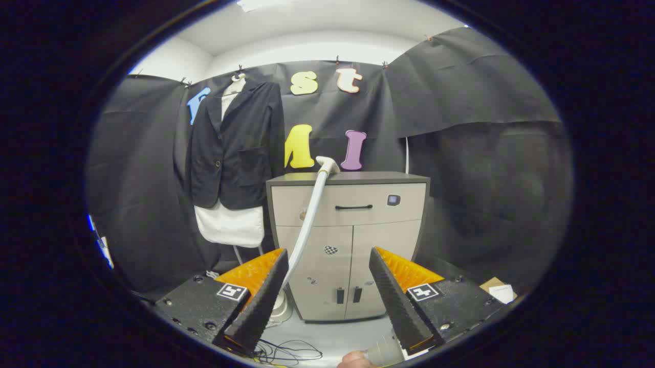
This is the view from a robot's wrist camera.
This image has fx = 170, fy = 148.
I want the one farther from the camera, the dark jacket at (235, 148) or the garment steamer at (308, 225). Format: JSON

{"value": "dark jacket"}

distance camera the white shirt at (230, 225)
Answer in mm. Format: JSON

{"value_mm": 535}

Compared to point (441, 280), how much farther from the lens is point (219, 239) in mm? Format: JSON

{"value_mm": 473}

distance camera the grey cabinet at (350, 245)
Answer in mm. Format: JSON

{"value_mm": 538}

Point (399, 297) — depth in mm? Format: JSON

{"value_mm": 69}

Is point (426, 197) more in the foreground than point (381, 72)? Format: JSON

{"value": true}

Quick one: depth of point (259, 144) in mm? Format: JSON

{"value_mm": 520}

